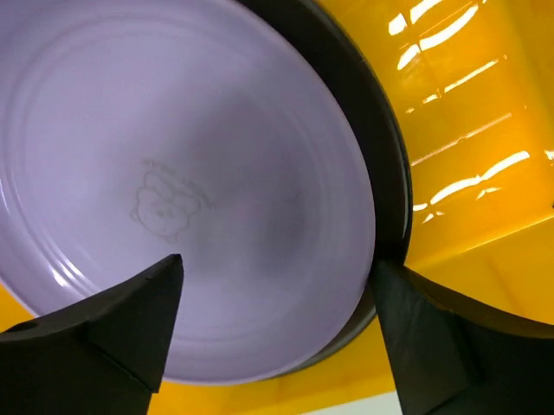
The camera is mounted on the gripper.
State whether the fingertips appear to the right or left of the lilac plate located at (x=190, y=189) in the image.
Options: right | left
right

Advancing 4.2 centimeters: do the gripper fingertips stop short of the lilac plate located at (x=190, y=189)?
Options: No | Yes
No

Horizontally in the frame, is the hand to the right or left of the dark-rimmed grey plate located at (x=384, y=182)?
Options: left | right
left

